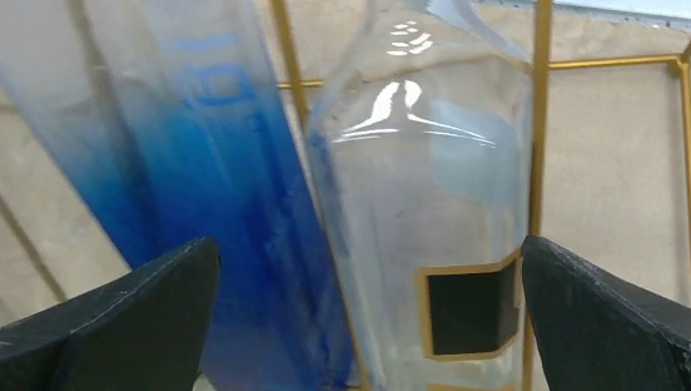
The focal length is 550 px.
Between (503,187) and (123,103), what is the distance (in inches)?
4.49

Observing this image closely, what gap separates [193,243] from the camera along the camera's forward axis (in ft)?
0.455

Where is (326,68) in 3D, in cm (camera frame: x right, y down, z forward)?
(-1.2, -8.3, 35.4)

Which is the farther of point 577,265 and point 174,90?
point 174,90

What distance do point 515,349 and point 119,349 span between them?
0.151 metres

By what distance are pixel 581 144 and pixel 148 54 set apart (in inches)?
9.55

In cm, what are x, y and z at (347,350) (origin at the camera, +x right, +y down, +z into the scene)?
(0.1, 8.1, 28.7)

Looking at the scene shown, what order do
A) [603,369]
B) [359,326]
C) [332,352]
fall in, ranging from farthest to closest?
[332,352]
[359,326]
[603,369]

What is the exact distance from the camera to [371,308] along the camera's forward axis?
0.199 metres

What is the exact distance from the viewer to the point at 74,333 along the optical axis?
8.8 centimetres

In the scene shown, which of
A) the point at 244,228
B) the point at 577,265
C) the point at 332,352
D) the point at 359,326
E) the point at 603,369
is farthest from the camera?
the point at 332,352

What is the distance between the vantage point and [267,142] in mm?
185

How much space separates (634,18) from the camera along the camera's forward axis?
0.305 meters

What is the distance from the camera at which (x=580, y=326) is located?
3.97 inches

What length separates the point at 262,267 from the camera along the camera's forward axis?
202 millimetres

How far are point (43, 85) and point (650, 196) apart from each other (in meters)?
0.286

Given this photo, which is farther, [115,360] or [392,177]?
[392,177]

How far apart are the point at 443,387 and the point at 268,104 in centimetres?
13.0

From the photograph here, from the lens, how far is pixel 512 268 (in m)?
0.173

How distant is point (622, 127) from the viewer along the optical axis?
29.7cm

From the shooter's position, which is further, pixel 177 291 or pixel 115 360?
pixel 177 291

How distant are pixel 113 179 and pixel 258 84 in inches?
2.33

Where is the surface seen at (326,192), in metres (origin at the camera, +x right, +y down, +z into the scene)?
(-0.006, -0.001, 0.177)
